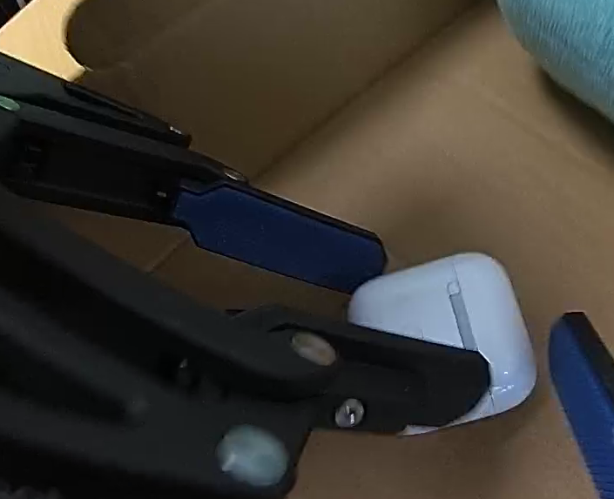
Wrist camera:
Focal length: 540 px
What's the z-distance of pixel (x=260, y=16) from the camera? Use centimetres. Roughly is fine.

about 15 cm

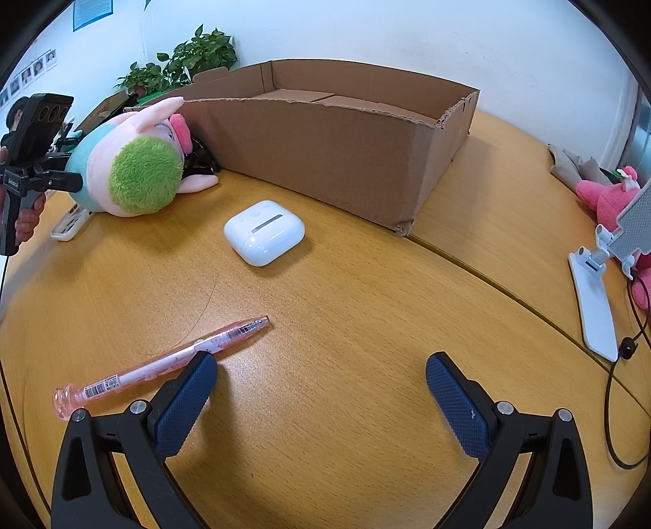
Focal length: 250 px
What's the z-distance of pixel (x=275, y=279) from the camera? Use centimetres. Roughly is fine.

about 14 cm

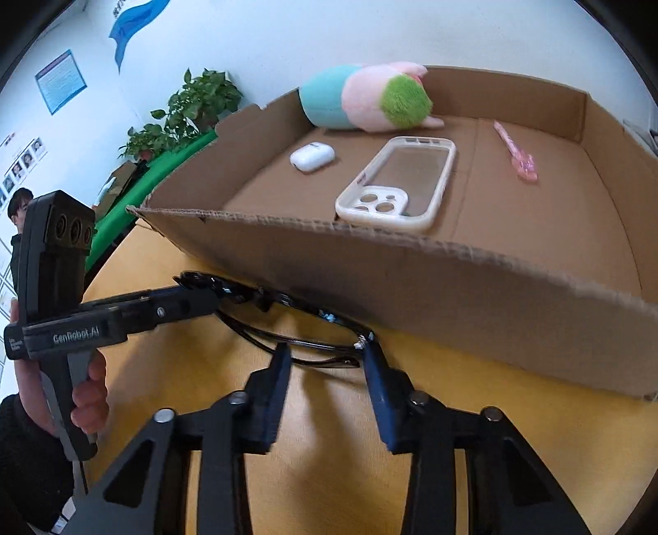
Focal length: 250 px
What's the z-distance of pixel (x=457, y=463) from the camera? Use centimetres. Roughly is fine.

about 8 cm

